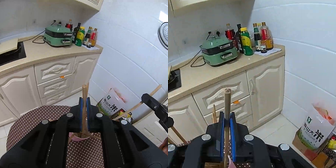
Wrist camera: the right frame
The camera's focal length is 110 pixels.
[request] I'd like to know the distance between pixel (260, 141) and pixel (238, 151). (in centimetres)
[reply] approx. 1.7 cm
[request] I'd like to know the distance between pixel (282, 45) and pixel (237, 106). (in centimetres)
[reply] approx. 64.1 cm
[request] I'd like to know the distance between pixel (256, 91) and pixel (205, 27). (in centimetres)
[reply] approx. 80.5 cm
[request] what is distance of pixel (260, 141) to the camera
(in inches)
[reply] approx. 3.0 in
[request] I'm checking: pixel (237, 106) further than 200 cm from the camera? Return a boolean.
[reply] false
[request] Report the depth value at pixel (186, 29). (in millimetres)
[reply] approx. 902 mm
